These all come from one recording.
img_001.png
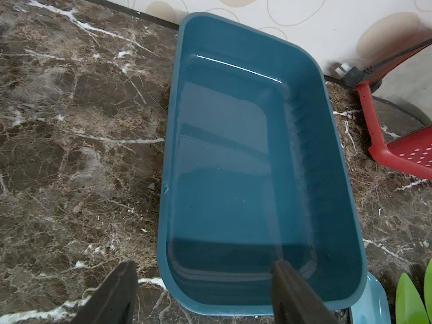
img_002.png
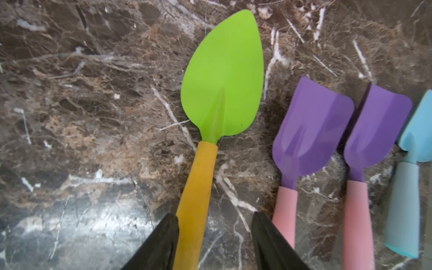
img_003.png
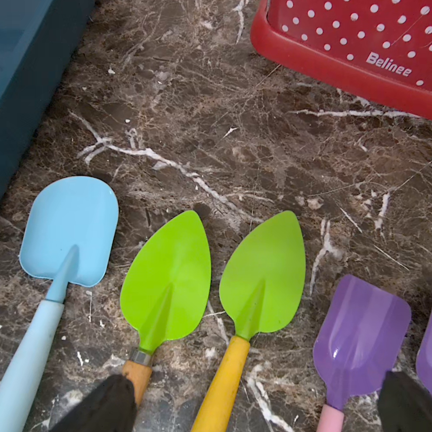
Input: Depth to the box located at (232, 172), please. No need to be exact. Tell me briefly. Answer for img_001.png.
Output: 321 millimetres, roughly.
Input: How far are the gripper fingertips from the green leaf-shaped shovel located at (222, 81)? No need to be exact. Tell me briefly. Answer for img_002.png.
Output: My estimate: 103 millimetres.
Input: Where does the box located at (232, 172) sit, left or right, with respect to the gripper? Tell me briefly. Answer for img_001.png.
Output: Going by the photo, right.
